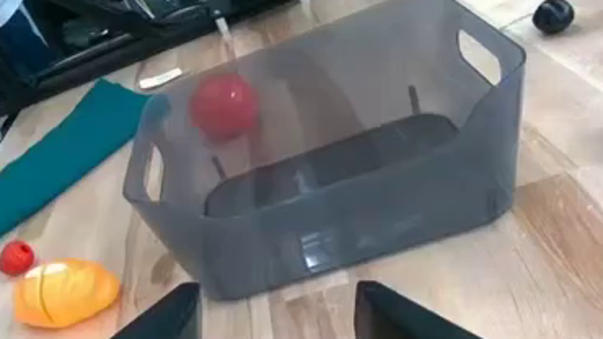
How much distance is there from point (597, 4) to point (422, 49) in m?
0.17

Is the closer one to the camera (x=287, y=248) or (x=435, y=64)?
(x=287, y=248)

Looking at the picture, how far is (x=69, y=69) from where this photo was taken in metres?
0.73

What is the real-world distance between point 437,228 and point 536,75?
0.16m

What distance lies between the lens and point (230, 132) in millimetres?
390

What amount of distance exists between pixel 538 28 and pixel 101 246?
36.3 cm

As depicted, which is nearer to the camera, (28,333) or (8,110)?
(28,333)

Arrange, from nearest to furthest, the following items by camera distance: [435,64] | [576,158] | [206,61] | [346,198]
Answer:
[346,198] → [576,158] → [435,64] → [206,61]

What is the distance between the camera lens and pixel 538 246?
26.4 centimetres

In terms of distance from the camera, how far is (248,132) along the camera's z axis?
392 mm

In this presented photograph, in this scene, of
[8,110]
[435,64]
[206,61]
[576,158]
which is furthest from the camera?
[8,110]

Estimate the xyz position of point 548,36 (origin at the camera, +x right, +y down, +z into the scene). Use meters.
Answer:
(0.180, -0.097, 0.425)

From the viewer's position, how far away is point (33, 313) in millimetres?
299

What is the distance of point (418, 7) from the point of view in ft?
1.13

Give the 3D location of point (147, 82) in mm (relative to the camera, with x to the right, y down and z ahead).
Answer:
(-184, -104, 622)

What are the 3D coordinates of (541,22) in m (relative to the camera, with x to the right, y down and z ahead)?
(0.174, -0.107, 0.423)

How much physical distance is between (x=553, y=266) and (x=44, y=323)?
0.28 m

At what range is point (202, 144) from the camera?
0.39m

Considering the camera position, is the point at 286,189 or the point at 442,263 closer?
the point at 442,263

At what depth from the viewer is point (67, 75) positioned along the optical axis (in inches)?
27.93

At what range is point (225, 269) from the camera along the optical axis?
278 mm

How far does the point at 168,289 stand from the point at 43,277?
7.7 centimetres

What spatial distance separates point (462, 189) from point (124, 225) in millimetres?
241
